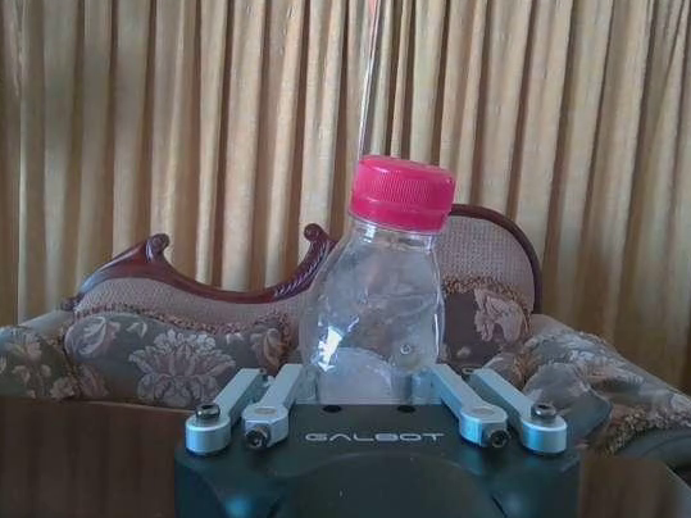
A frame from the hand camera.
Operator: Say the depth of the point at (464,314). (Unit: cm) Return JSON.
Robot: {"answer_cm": 151}
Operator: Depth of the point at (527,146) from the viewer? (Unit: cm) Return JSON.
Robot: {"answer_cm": 229}
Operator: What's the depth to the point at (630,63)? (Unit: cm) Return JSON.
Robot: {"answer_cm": 223}
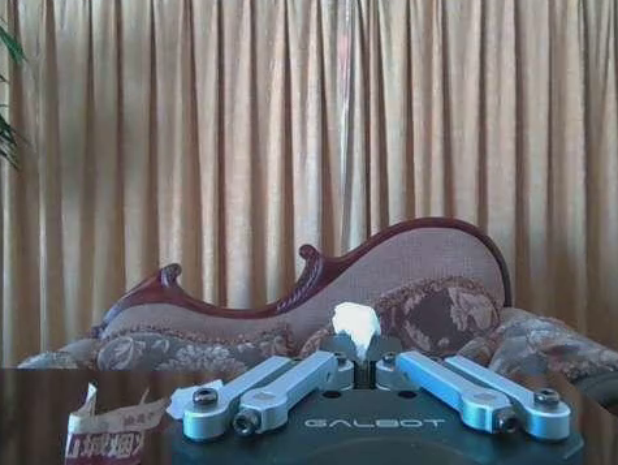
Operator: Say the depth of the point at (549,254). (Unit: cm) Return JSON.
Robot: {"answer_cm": 256}
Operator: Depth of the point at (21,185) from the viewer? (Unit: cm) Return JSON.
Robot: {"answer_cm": 272}
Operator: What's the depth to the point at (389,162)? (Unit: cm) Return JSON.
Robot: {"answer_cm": 261}
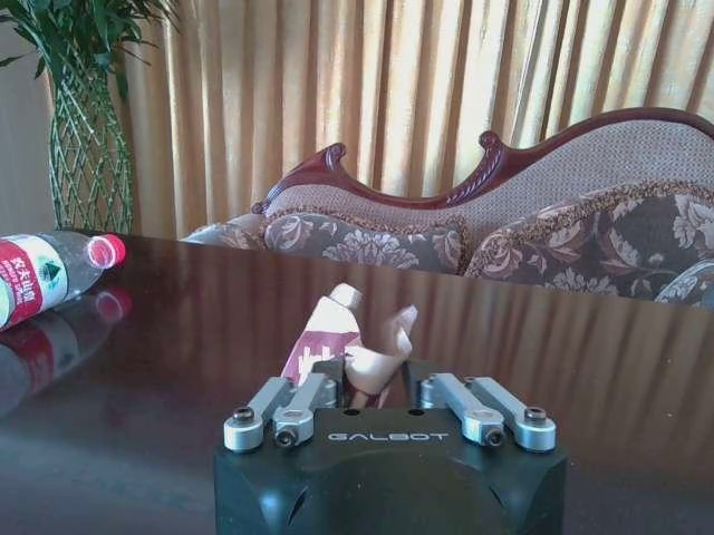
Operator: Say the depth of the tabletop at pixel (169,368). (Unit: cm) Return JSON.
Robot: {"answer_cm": 30}
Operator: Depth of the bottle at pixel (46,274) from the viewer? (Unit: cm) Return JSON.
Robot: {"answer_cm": 35}
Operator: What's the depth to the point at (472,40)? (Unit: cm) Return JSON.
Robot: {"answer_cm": 194}
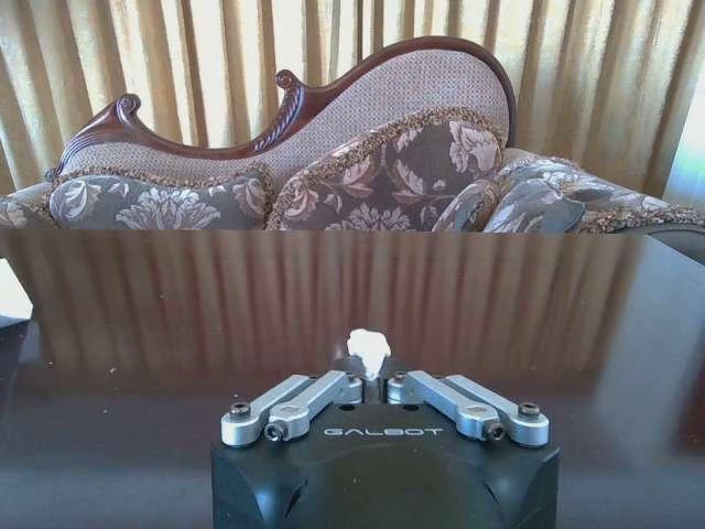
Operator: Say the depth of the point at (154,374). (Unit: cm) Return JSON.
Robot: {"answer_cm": 24}
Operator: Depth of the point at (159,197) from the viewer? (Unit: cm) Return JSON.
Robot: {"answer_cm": 137}
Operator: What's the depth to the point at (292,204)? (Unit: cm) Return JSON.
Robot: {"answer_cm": 133}
